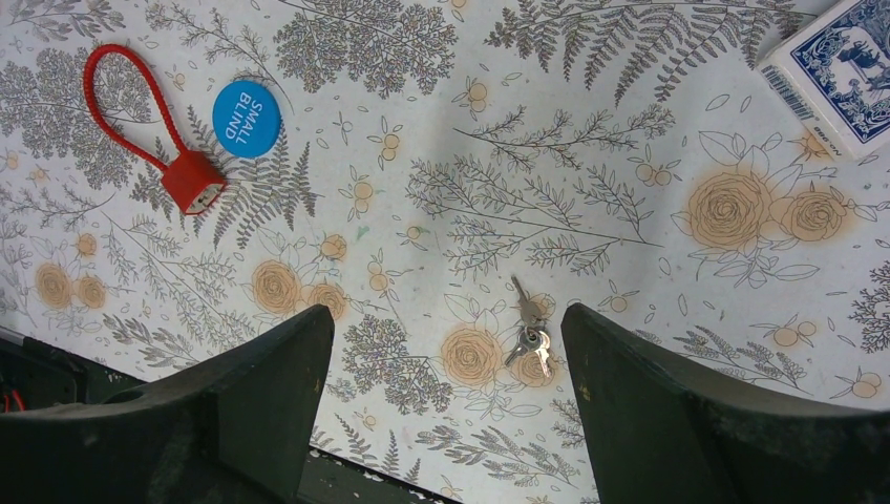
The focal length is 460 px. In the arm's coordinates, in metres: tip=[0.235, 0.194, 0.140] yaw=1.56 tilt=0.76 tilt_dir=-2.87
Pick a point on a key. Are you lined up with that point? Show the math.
Key: pixel (529, 312)
Where the gripper would land if lowered vertically: (506, 253)
Error right in the image ~ 0.014 m
Error up in the image ~ -0.036 m
Image right, in the arm's axes = (cos(yaw), sin(yaw)) = (cos(1.56), sin(1.56)) = (0.011, 1.000)
Image up, in the arm's axes = (-sin(yaw), cos(yaw)) = (-1.000, 0.011)
Move = error right * image right + error up * image up = 0.014 * (0.011, 1.000) + (-0.036) * (-1.000, 0.011) = (0.036, 0.014) m
Target = tip + move = (0.235, 0.194) + (0.036, 0.014) = (0.271, 0.208) m
Length of the move = sqrt(0.036**2 + 0.014**2) = 0.039 m
Lined up (within 0.02 m)? 0.039 >= 0.02, so no
